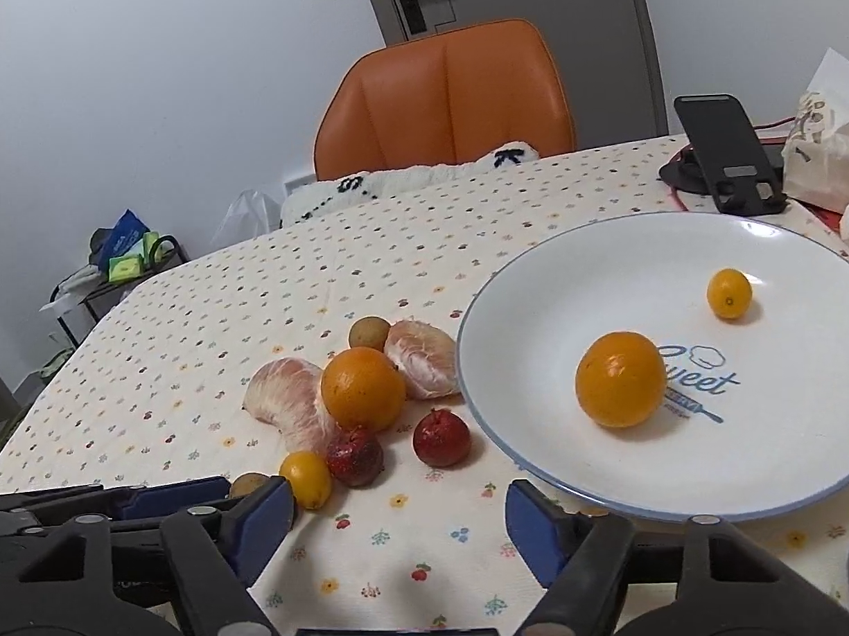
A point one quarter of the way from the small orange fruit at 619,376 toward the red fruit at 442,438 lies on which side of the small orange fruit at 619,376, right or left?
left

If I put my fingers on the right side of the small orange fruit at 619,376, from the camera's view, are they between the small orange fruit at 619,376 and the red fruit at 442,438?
no

